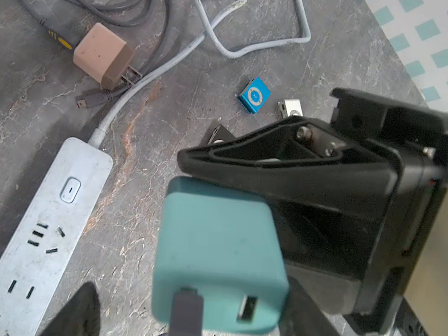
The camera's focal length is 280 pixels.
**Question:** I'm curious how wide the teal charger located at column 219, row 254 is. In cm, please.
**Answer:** 4

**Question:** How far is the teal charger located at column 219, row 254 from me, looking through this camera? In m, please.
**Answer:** 0.09

